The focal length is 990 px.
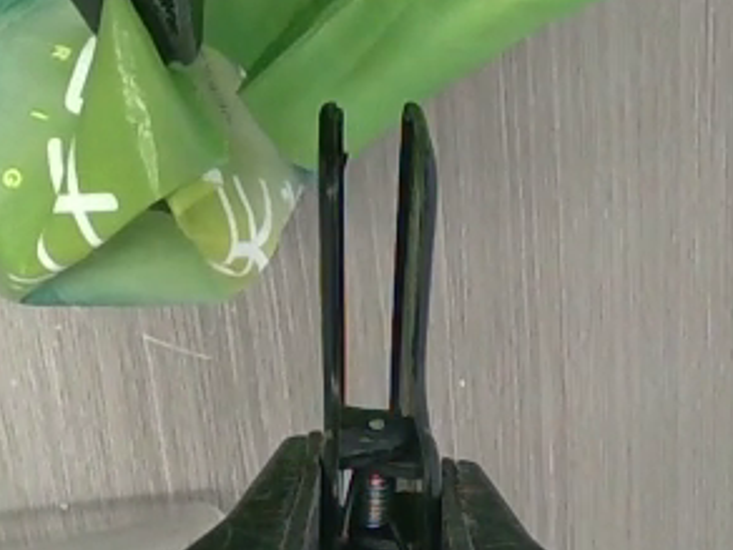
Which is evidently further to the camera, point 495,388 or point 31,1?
point 495,388

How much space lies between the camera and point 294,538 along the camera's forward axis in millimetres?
103

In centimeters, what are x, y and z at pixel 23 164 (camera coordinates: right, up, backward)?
(-6.8, 2.1, -19.9)

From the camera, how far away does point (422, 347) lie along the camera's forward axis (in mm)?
138

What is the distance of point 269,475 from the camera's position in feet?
0.424

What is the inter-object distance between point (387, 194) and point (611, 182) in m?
0.110

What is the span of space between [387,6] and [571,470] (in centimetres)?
32.3

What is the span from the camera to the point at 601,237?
1.469 feet

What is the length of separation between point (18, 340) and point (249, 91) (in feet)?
0.638

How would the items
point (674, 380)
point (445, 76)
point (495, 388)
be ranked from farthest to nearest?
1. point (674, 380)
2. point (495, 388)
3. point (445, 76)

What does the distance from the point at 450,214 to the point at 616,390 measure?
0.415 feet

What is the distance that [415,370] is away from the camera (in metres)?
0.138

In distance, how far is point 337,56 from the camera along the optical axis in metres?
0.196

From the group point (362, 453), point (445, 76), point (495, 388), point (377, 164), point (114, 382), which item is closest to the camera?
point (362, 453)

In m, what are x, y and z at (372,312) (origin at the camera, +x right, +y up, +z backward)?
(0.003, -0.016, -0.407)

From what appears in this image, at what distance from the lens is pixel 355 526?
138 millimetres

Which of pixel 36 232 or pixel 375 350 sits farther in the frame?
pixel 375 350

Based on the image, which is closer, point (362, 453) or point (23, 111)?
point (362, 453)

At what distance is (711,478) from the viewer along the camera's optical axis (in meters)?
0.499

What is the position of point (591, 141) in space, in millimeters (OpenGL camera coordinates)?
(99, 58, -437)

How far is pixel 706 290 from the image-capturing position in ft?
1.564

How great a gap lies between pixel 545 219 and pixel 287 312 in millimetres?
124

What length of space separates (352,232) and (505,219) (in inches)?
2.83
